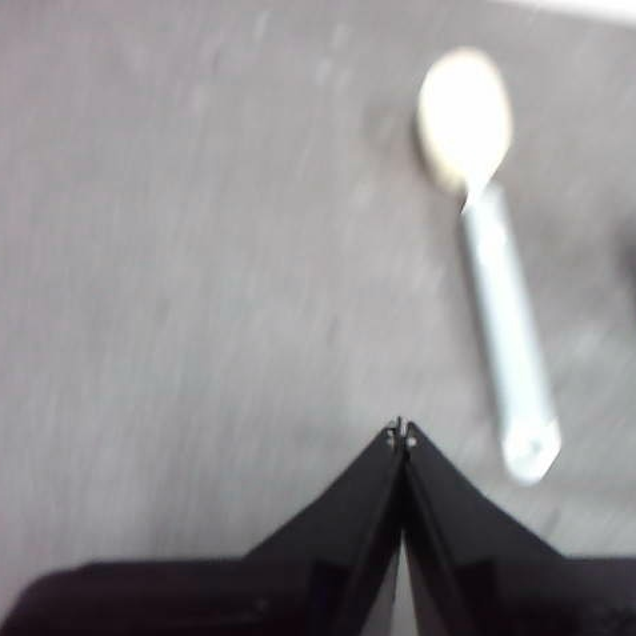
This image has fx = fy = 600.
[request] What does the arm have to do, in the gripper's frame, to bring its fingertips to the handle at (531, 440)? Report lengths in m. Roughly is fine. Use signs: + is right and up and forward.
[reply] [0.05, -0.06, 0.11]
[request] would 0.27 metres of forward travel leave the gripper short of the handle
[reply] Nope.
